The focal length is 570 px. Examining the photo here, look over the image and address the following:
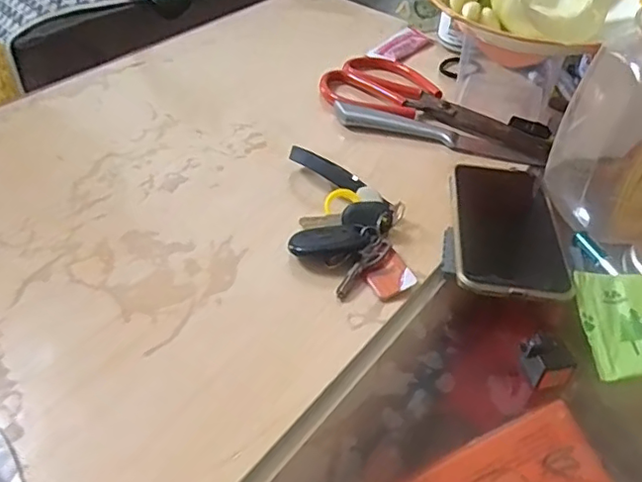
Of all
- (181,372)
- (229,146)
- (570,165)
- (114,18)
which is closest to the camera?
(181,372)

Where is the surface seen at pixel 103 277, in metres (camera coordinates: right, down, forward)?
(-0.151, 0.025, 0.401)

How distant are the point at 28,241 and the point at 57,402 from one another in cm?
14.1

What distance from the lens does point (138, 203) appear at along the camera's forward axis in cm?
44.9

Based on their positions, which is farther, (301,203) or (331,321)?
(301,203)

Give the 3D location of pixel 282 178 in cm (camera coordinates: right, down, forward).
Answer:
(-3.2, -5.3, 48.0)

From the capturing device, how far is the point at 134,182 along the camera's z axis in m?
0.47

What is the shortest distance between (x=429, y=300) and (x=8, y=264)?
0.29 metres

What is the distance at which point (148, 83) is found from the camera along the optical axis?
57.5cm

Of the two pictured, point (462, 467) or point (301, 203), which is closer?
point (462, 467)

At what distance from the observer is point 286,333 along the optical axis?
1.185ft

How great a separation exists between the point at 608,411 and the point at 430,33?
463 mm

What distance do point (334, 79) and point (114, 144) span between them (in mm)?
227

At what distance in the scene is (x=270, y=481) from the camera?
0.991 ft

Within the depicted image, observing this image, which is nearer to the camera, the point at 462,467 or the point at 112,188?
the point at 462,467

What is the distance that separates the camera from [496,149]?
0.51 m

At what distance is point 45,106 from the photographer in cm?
56.2

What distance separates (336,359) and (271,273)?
0.08m

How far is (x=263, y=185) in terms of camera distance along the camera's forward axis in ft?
1.55

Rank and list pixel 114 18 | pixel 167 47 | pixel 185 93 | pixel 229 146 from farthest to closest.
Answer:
pixel 114 18, pixel 167 47, pixel 185 93, pixel 229 146

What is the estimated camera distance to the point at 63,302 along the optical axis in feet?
1.26

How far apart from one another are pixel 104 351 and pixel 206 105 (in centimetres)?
29.0

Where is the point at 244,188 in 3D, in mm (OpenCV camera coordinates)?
(-62, -43, 468)
